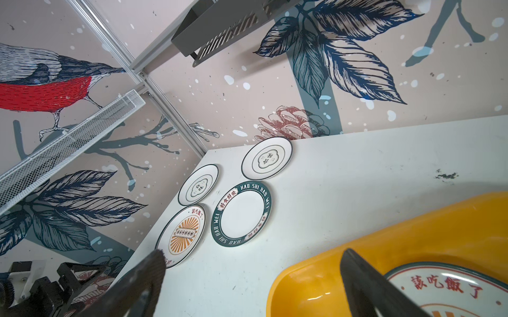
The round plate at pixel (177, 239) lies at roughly 20.7 inches from the camera.
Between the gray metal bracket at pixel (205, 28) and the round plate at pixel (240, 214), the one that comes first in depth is the gray metal bracket.
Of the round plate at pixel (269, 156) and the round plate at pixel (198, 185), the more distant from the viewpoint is the round plate at pixel (198, 185).
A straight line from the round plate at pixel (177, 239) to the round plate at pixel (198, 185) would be 7.8 inches long.
